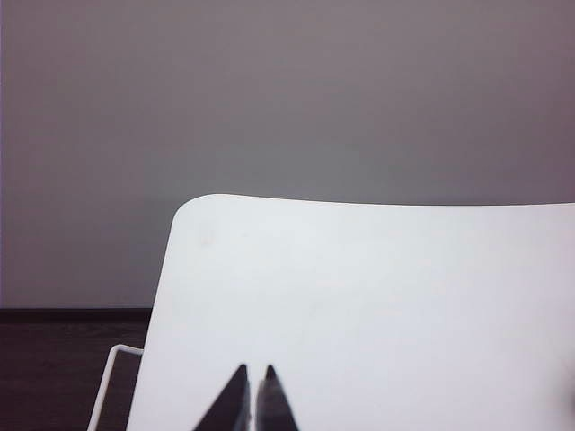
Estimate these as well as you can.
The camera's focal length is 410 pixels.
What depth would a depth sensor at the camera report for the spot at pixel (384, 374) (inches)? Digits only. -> 12.1
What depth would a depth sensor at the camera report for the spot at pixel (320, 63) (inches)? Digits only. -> 28.2
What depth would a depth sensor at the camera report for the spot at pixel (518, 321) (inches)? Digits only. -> 14.2
